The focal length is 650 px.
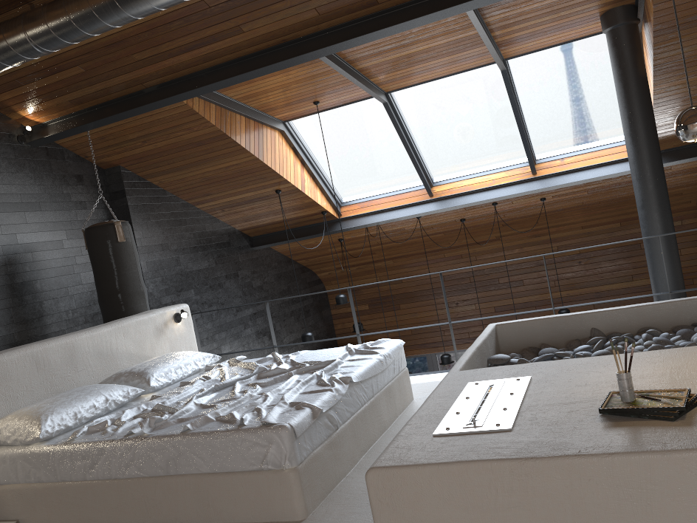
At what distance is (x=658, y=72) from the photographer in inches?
231

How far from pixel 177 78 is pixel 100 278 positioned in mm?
1932

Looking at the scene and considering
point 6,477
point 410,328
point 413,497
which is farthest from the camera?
point 410,328

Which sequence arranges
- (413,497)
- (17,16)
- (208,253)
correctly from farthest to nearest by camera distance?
(208,253) > (17,16) > (413,497)

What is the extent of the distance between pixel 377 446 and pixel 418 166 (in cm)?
491

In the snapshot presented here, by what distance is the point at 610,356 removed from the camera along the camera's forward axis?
313cm

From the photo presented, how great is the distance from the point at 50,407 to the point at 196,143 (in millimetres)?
3680

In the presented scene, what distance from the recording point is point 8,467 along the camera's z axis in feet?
11.5

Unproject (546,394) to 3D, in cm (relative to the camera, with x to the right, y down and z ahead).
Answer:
(83, 56, 273)

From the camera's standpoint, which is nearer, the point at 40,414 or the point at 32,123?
the point at 40,414

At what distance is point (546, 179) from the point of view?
787cm

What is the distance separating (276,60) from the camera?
5264mm

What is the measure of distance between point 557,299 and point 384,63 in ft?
17.4

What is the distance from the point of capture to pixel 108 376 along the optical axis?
4.61 m

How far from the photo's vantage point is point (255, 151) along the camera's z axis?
7.05m

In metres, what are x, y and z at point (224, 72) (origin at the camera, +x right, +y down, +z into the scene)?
(-1.03, -1.58, 5.47)

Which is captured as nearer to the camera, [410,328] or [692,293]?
[410,328]

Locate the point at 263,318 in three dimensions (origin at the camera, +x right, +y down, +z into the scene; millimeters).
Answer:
(-1204, 805, 9341)

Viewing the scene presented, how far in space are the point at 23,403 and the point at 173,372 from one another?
3.10ft

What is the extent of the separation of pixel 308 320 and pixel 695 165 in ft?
19.5

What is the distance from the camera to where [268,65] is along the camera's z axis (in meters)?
5.23

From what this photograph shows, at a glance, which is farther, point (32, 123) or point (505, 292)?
point (505, 292)

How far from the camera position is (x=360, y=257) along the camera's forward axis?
1054 centimetres
